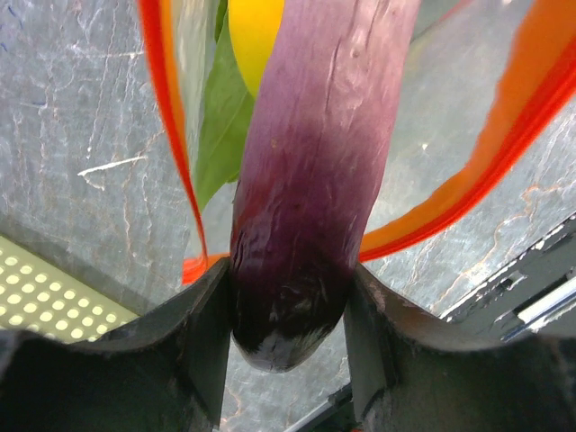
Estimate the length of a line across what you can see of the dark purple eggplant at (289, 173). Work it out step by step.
Physical size ≈ 4.3 cm
Edges: (242, 163), (378, 192)
Size in the image = √((378 - 242)² + (192 - 163)²) = 139 px
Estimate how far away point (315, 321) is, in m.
0.12
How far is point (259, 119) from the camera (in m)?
0.10
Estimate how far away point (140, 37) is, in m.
0.25
